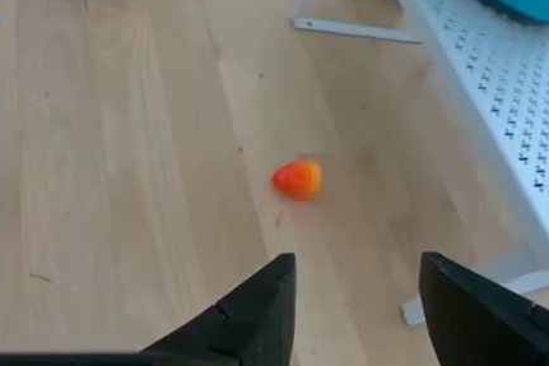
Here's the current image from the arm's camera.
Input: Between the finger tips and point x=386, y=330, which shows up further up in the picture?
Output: The finger tips
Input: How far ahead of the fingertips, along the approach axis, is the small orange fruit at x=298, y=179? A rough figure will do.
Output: Around 0.19 metres
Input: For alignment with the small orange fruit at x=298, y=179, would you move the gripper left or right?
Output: Left
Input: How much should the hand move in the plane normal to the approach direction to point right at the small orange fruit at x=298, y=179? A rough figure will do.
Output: 0.02 metres left and 0.04 metres down
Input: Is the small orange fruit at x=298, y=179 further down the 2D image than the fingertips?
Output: No
